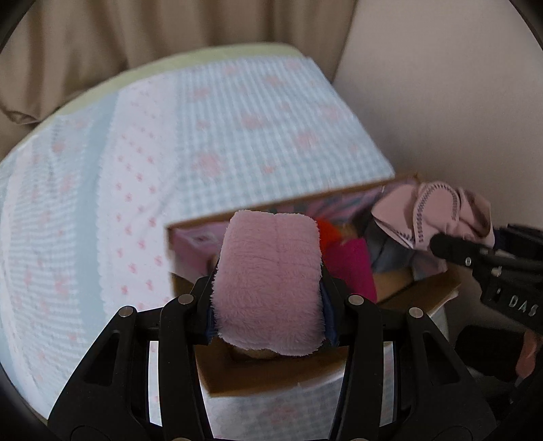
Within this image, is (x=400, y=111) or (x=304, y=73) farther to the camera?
(x=304, y=73)

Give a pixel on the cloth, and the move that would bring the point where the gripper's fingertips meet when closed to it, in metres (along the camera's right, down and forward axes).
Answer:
(431, 217), offset (0.156, -0.028, 0.031)

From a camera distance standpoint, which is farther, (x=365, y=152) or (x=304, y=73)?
(x=304, y=73)

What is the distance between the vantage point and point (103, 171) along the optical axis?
1.136 ft

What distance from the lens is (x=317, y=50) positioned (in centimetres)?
53.2

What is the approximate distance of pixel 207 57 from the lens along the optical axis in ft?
1.717

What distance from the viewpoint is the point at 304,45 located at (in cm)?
52.3

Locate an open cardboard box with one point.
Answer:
[271, 376]

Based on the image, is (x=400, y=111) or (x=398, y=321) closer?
(x=398, y=321)

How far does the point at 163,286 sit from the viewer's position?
0.921 ft

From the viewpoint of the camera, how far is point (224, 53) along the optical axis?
0.531 metres

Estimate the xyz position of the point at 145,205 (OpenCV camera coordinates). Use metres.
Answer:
(-0.228, -0.008, 0.330)

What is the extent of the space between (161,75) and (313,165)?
55.2 centimetres

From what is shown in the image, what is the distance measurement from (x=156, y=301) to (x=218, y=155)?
287 mm

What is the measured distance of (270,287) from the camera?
0.089 meters

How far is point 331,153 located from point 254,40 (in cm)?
49.3

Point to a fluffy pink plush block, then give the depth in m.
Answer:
(268,277), 0.092 m

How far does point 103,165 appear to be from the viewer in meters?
0.353

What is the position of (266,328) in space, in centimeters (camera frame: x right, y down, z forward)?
(-0.2, 5.2, 8.2)

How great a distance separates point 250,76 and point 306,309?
0.607 m
